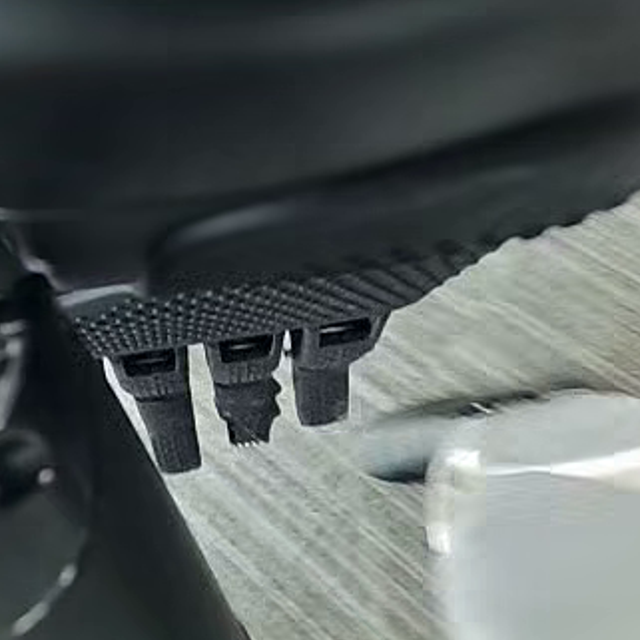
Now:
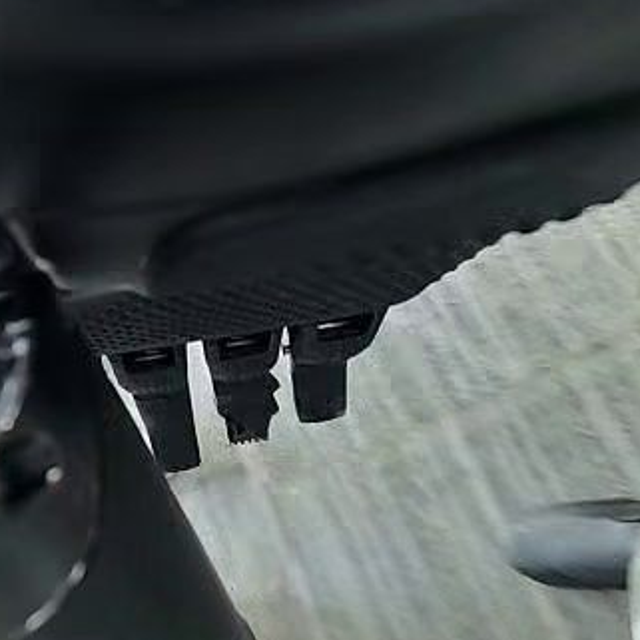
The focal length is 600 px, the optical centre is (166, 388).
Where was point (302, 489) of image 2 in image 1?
hidden
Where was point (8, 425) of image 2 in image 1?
moved
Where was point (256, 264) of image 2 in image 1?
on the gripper
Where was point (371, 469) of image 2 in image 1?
hidden
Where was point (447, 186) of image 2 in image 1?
on the gripper
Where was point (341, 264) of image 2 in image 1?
on the gripper
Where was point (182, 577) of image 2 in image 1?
on the gripper
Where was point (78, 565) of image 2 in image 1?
on the gripper
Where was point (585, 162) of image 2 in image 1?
on the gripper
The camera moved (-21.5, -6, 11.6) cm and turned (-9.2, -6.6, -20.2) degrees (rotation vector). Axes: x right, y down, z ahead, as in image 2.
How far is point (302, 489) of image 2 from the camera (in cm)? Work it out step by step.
Match in image 1: hidden, so can't triangulate
Estimated depth ≈ 65.9 cm
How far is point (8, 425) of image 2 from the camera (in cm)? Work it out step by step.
Match in image 1: it moved, so can't triangulate
Estimated depth ≈ 5.5 cm
